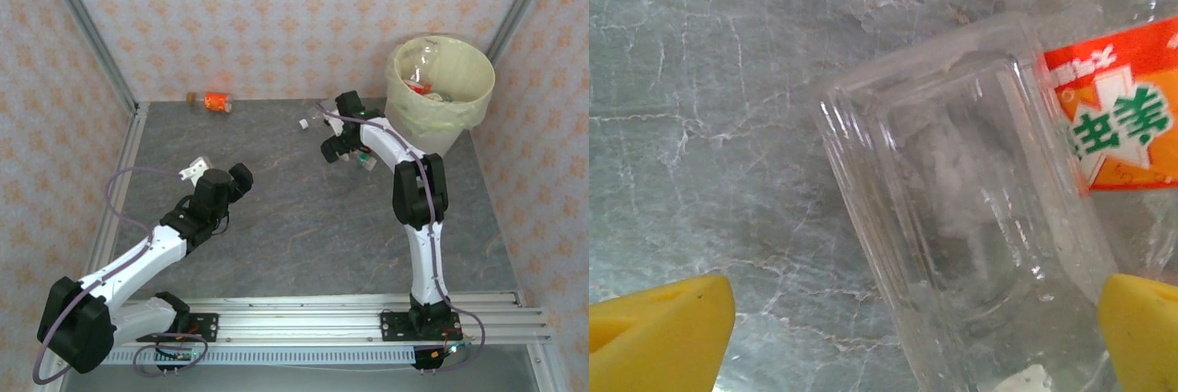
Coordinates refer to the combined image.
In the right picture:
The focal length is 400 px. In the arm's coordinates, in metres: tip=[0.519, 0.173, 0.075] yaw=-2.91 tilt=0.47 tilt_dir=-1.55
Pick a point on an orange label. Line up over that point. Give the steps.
Orange label: pixel (1145, 111)
Where the gripper would land: (900, 241)
Gap right in the image ≈ 0.056 m
Gap up in the image ≈ 0.043 m
Image right, in the arm's axes = (cos(yaw), sin(yaw)) = (cos(-2.91), sin(-2.91)) = (-0.973, -0.230)
Image up, in the arm's axes = (-sin(yaw), cos(yaw)) = (0.230, -0.973)
Move = gap right * image right + gap up * image up = 0.056 * (-0.973, -0.230) + 0.043 * (0.230, -0.973) = (-0.045, -0.055) m
New position = tip + move = (0.519, 0.173) + (-0.045, -0.055) = (0.474, 0.118) m
Length of the move = sqrt((-0.045)^2 + (-0.055)^2) = 0.071 m
Lined up before moving (within 0.02 m)? 0.071 >= 0.02, so no
